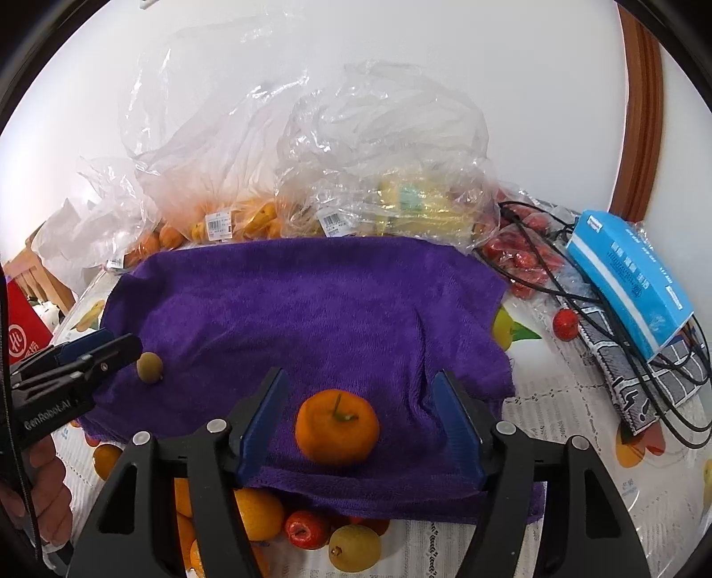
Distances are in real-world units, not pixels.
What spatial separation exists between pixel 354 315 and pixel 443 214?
112 mm

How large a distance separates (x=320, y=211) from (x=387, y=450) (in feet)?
0.703

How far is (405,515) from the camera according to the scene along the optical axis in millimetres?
108

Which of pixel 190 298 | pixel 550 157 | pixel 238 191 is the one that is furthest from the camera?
pixel 550 157

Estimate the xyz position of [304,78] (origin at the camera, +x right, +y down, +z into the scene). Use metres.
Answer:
(-0.049, -0.190, 0.171)

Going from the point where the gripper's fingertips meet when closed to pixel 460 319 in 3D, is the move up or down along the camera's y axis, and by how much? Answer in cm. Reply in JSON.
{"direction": "up", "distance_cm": 2.6}

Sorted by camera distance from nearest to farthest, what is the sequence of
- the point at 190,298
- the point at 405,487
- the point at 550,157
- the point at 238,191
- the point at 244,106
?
the point at 405,487 → the point at 244,106 → the point at 190,298 → the point at 238,191 → the point at 550,157

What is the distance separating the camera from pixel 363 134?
0.182 meters

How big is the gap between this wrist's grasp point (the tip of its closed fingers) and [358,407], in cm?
1.6

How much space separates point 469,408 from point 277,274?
224 mm

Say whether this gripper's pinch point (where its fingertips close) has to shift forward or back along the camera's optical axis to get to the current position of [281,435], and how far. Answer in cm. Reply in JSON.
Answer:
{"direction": "forward", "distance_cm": 1.9}

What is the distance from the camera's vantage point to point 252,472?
64mm

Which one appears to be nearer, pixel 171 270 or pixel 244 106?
pixel 244 106

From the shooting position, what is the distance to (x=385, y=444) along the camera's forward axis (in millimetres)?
142

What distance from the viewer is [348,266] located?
0.253 metres

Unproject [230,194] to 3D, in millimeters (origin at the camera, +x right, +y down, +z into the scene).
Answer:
(-153, -127, 276)

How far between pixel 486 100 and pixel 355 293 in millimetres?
330

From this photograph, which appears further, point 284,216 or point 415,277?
point 284,216

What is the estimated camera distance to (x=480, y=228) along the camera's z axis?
0.685ft

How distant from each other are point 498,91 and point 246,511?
1.622 feet

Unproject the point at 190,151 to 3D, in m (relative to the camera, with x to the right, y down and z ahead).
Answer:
(-0.156, -0.137, 0.186)

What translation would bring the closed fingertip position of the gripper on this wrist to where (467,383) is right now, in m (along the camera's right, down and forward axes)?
(0.055, 0.006, 0.004)

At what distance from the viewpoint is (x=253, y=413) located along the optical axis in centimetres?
7.7

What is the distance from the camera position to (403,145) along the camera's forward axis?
0.592ft

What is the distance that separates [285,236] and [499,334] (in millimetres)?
240

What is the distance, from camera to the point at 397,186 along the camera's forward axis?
0.220m
